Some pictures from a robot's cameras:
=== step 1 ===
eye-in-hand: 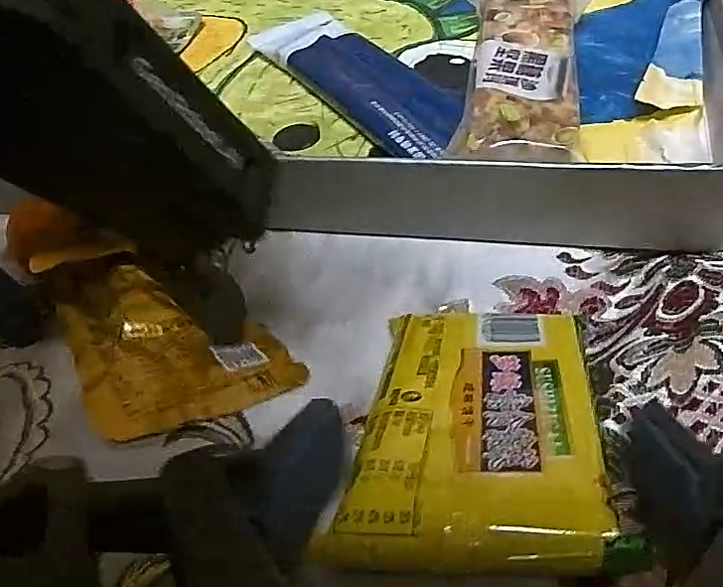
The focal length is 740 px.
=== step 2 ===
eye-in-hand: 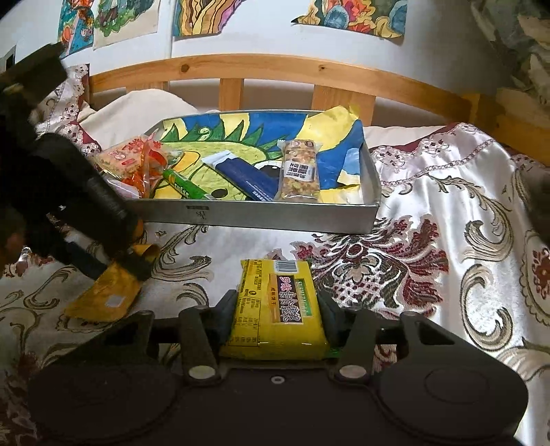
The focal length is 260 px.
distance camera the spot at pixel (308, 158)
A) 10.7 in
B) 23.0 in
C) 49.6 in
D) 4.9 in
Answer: A) 10.7 in
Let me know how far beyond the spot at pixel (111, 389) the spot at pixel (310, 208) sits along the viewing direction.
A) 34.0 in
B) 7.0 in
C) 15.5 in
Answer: B) 7.0 in
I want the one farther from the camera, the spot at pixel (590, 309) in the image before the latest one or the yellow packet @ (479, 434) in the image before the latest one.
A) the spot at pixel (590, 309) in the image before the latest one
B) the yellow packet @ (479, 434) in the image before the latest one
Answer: A) the spot at pixel (590, 309) in the image before the latest one
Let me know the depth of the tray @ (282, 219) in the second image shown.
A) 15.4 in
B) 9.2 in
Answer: B) 9.2 in
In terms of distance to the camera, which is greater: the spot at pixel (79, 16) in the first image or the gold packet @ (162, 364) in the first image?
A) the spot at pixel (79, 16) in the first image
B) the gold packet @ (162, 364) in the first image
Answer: B) the gold packet @ (162, 364) in the first image
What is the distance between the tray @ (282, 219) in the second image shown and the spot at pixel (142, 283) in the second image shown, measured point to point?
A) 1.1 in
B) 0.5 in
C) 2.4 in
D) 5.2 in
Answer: D) 5.2 in
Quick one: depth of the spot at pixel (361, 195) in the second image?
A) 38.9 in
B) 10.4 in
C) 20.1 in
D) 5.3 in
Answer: B) 10.4 in
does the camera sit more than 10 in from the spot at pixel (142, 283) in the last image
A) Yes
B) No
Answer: B) No
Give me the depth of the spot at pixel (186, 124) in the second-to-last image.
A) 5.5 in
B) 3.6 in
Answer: A) 5.5 in
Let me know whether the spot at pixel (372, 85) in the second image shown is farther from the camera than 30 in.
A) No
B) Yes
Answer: A) No
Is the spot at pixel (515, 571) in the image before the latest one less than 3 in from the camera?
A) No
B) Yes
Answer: A) No
